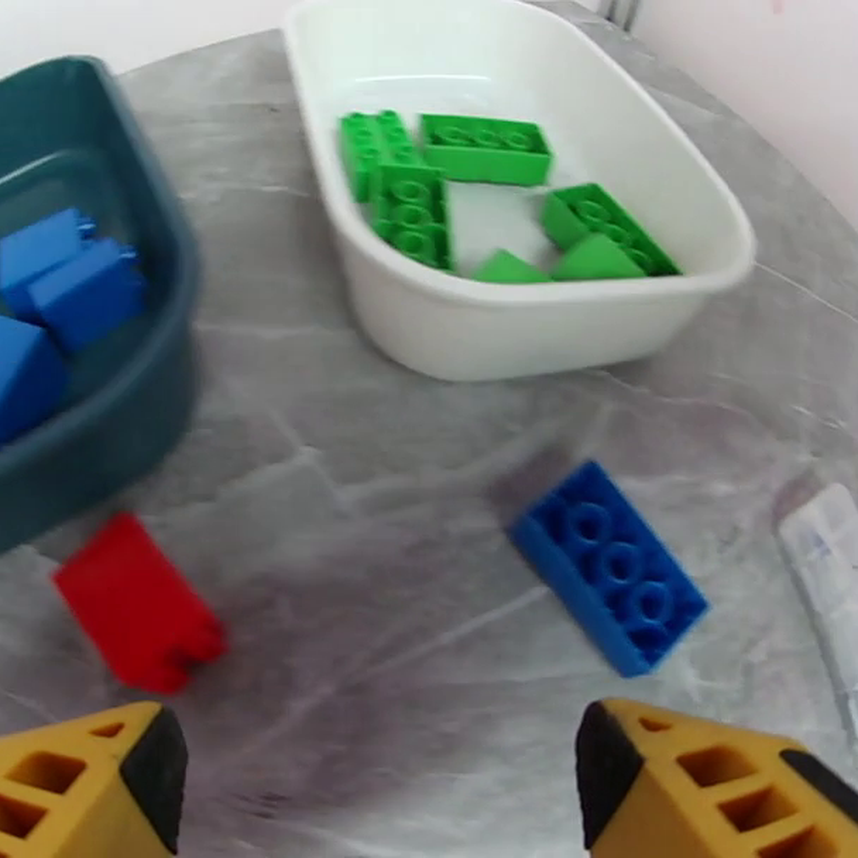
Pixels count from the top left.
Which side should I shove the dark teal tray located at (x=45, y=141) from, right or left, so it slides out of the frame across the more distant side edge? left
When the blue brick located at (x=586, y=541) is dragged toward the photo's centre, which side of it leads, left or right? left
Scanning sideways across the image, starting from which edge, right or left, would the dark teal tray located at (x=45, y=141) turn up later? right
